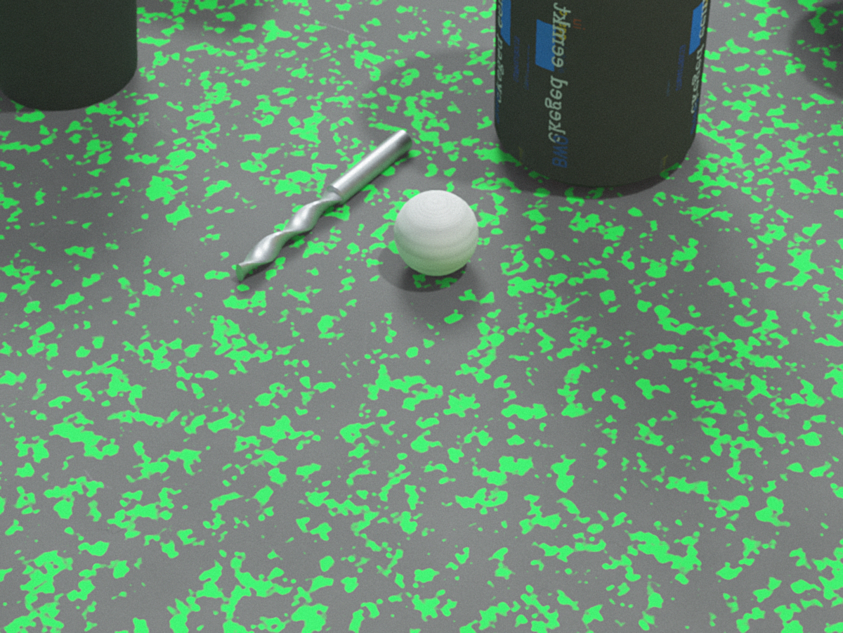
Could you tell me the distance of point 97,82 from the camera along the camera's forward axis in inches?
24.32

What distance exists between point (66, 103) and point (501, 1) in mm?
157

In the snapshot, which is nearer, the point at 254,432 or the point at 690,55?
the point at 254,432

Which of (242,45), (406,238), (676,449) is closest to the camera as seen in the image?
(676,449)

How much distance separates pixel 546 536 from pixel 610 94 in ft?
0.471

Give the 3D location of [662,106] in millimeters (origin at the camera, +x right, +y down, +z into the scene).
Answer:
(74, -64, 564)

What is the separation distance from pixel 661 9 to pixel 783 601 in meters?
0.176

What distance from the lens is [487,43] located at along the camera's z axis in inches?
25.36

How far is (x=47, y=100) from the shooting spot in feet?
2.028

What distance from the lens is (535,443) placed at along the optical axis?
512mm

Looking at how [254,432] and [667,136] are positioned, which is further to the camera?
[667,136]

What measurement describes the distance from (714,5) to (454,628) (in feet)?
0.937

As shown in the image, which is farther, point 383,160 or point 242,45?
point 242,45

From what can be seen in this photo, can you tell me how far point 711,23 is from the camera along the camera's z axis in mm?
650

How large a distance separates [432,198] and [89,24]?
13.6 cm

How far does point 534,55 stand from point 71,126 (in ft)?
0.537

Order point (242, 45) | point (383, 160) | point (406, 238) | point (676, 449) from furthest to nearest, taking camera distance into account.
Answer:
point (242, 45)
point (383, 160)
point (406, 238)
point (676, 449)

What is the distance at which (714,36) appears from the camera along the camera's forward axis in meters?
0.645

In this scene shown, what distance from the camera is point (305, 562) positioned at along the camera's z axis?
0.483 meters

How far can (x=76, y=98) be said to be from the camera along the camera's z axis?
0.618 metres

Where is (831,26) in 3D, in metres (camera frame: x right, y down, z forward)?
(0.144, -0.102, 0.648)

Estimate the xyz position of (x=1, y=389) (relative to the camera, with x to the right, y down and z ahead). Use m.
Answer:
(-0.121, 0.021, 0.530)

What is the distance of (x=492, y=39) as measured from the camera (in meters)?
0.646
